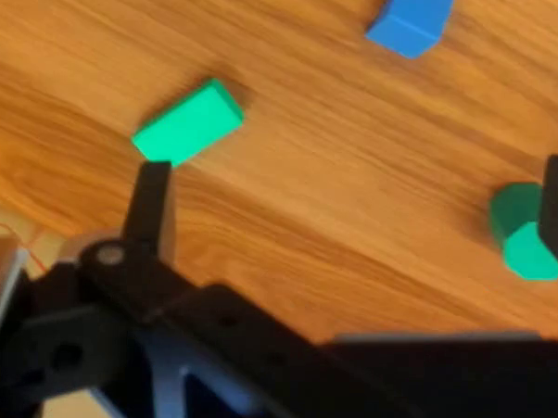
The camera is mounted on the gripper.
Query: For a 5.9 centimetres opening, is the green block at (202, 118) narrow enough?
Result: yes
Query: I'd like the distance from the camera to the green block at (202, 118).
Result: approx. 14.8 inches
